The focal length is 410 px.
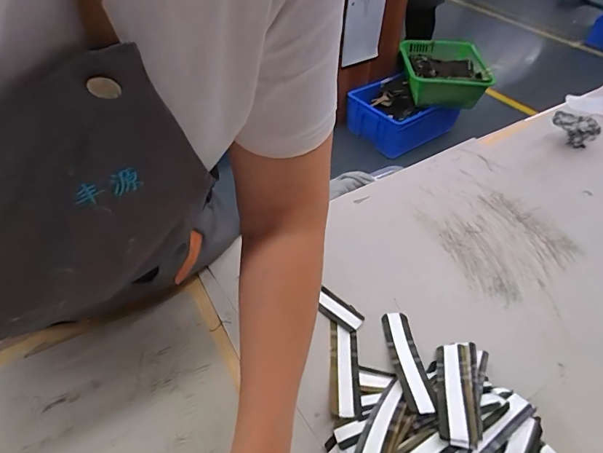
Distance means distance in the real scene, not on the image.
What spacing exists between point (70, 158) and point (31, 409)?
0.34 metres

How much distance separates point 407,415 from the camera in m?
0.40

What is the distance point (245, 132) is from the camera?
28.2cm

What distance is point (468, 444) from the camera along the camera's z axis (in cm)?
35.9

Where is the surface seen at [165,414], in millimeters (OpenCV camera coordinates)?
(-139, 191, 422)

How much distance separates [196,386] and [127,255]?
21.3 centimetres

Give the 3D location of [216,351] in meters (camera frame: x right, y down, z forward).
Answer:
(-0.097, 0.143, 0.473)

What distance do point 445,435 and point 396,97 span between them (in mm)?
1693

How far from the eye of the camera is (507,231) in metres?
0.62

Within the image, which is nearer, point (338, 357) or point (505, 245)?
point (338, 357)

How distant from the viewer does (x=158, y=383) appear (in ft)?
1.46

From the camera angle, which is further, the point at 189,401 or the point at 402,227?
the point at 402,227

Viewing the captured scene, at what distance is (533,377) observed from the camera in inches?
18.38

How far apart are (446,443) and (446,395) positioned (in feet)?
0.17

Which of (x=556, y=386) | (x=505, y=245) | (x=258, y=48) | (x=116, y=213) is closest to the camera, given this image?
(x=258, y=48)

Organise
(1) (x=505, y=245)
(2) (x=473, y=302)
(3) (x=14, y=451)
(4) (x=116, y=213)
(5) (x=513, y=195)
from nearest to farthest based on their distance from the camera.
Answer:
(4) (x=116, y=213), (3) (x=14, y=451), (2) (x=473, y=302), (1) (x=505, y=245), (5) (x=513, y=195)

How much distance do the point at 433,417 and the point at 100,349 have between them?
1.182 feet

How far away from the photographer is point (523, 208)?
652 mm

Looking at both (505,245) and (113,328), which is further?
(505,245)

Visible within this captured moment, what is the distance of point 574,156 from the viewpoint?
0.77 meters

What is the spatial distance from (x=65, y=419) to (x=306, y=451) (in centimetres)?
24.3

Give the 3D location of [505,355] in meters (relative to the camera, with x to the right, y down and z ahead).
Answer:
(0.238, 0.150, 0.483)

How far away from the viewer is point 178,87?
22.2 cm
